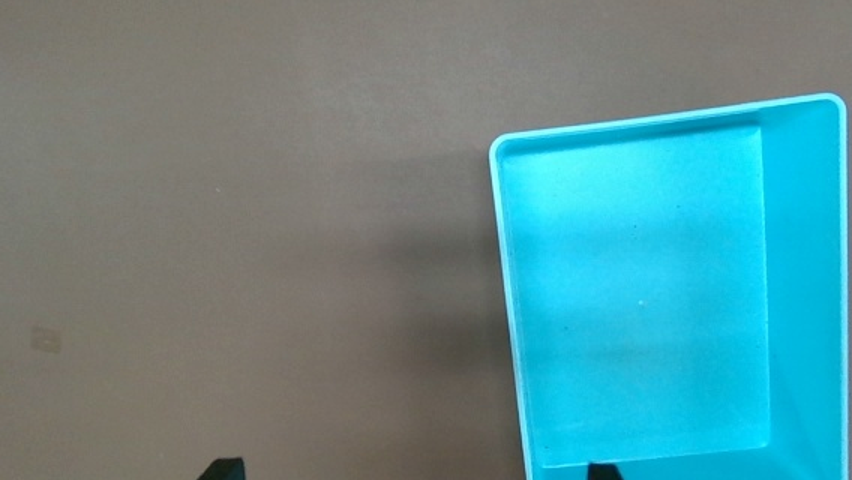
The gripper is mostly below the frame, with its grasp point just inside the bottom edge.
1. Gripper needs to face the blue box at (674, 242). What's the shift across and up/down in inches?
Right: 7.9 in and up: 1.6 in
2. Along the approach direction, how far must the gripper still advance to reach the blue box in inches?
13.5 in
